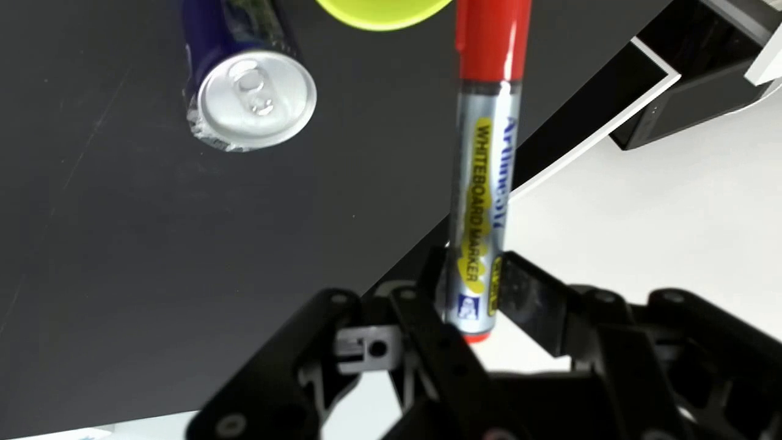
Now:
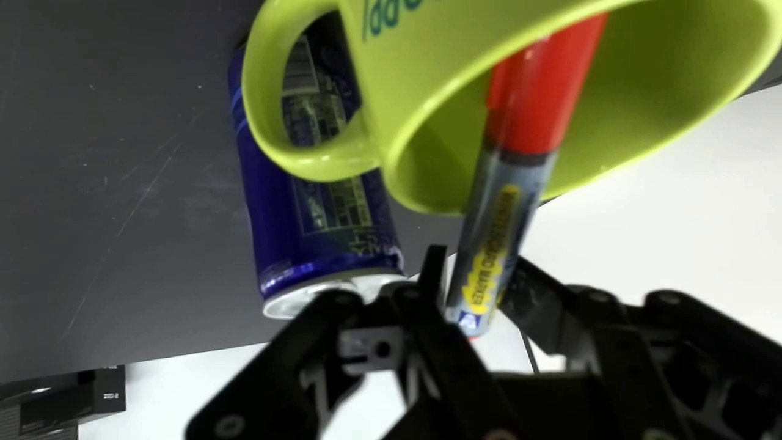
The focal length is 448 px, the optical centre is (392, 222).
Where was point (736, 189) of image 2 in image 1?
[651, 226]
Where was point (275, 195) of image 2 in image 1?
[210, 25]
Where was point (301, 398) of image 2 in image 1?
on the gripper
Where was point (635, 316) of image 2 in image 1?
on the gripper
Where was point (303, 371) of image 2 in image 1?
on the gripper
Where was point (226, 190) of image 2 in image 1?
[172, 137]
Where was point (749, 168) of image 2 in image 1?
[658, 207]
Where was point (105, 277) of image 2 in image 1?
[46, 258]
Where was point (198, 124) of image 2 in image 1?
[149, 46]
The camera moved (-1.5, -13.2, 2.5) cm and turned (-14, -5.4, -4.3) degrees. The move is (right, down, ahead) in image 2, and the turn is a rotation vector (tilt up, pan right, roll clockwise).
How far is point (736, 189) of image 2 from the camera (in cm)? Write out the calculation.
In image 1: (651, 226)
Lens distortion: small
Corrected for the turn = (651, 226) rotated by (14, 5.4, 4.3) degrees = (721, 134)
Disparity in y = 134 − 189 = -55 px
Pixels from centre = 134 − 222 = -88 px
Depth = (focal length × move down − pixels from centre × move ahead) / disparity = (448 × (-13.2) − (-88) × 2.5) / (-55) = (-5913.6 − (-220)) / (-55) = -5693.6 / (-55) = 103.5 cm
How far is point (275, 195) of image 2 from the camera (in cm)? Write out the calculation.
In image 1: (210, 25)
Lens distortion: small
Corrected for the turn = (210, 25) rotated by (14, 5.4, 4.3) degrees = (255, -128)
Disparity in y = -128 − 195 = -323 px
Pixels from centre = -128 − 222 = -350 px
Depth = (focal length × move down − pixels from centre × move ahead) / disparity = (448 × (-13.2) − (-350) × 2.5) / (-323) = (-5913.6 − (-875)) / (-323) = -5038.6 / (-323) = 15.6 cm
